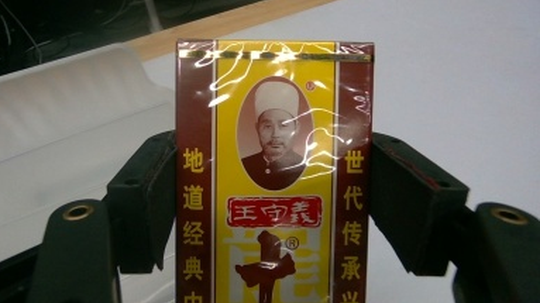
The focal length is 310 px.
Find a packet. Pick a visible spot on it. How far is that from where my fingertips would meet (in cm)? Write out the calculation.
Where the fingertips would meet: pixel (267, 155), depth ≈ 11.4 cm
Packet: pixel (275, 96), depth ≈ 8.6 cm
Ahead = object depth − fingertip depth = 8.6 − 11.4 = -2.8 cm
Right of the fingertips ≈ 0.0 cm
Down from the fingertips ≈ -1.8 cm
Total distance = √(ahead² + right² + down²) = √((-2.8)² + 0.0² + (-1.8)²) = 3.3 cm
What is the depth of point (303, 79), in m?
0.086
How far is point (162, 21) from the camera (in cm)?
158.7
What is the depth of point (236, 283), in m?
0.084
